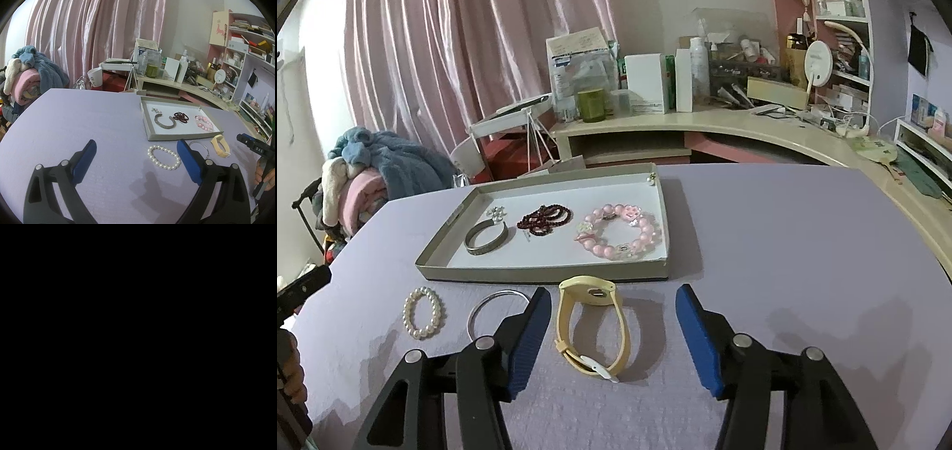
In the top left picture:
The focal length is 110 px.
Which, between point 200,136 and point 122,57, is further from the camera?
point 122,57

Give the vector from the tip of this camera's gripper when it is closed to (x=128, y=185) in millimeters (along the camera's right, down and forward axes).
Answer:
(-16, 97, 27)

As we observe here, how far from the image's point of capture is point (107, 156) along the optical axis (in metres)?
0.202

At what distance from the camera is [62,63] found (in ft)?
2.712

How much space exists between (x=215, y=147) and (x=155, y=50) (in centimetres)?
79.9

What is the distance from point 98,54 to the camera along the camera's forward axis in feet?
2.854

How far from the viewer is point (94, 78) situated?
1.908ft

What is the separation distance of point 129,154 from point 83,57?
0.989m

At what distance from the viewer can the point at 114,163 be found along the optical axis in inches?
7.54

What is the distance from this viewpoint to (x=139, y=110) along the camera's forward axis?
36.2 cm

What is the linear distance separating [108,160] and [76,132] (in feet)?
0.373

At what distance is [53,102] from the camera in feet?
1.032

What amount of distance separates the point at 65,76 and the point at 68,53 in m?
0.245

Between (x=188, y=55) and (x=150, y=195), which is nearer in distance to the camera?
(x=150, y=195)

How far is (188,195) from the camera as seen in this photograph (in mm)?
142

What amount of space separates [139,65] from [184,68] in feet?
1.270

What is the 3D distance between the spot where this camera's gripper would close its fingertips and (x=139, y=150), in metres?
0.112

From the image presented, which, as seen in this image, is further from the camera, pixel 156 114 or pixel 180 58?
pixel 180 58

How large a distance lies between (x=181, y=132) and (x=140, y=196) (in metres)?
0.221

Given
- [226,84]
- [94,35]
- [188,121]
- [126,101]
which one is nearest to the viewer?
[188,121]

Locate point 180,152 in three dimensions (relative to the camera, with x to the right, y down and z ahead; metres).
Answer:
(0.047, 0.043, 0.102)

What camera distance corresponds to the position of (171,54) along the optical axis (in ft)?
3.300

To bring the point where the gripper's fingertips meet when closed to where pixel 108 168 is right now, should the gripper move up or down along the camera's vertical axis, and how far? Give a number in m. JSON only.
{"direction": "down", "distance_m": 0.073}

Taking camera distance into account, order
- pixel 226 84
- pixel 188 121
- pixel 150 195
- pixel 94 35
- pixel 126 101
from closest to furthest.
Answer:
pixel 150 195, pixel 188 121, pixel 126 101, pixel 94 35, pixel 226 84

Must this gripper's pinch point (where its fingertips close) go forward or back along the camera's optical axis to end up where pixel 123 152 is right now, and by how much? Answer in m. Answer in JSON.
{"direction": "forward", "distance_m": 0.088}

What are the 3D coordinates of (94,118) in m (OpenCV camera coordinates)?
(-0.124, 0.018, 0.290)

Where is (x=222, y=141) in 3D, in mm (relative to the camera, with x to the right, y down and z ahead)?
(281, 94, 254)
